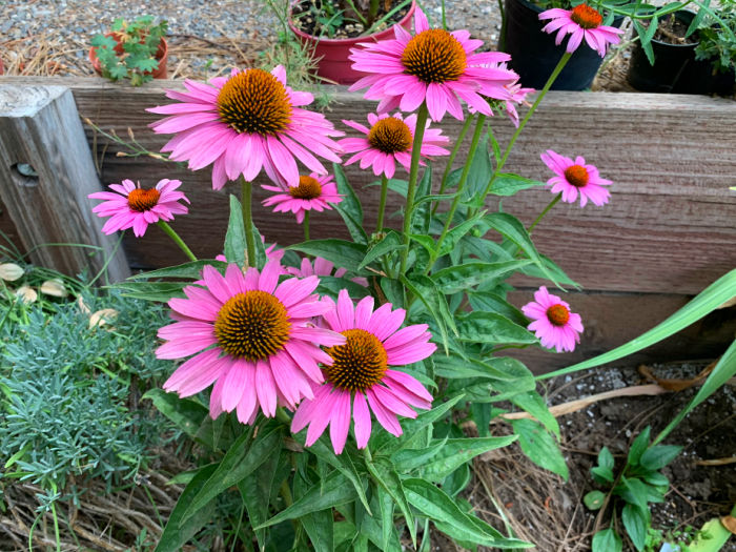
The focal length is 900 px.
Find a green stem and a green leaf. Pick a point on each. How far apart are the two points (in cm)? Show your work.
Green stem: pixel (412, 181), depth: about 55.8 cm
Green leaf: pixel (453, 516), depth: about 57.2 cm
Difference across the image: about 21.3 cm
Depth difference = 57.2 - 55.8 = 1.4 cm
Straight-line distance = sqrt(difference across the image^2 + depth difference^2) = sqrt(21.3^2 + 1.4^2) = 21.3 cm
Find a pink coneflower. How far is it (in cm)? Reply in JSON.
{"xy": [246, 128], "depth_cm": 50.9}
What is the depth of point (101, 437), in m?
0.682
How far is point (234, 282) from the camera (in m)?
0.519
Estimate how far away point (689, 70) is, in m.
0.815
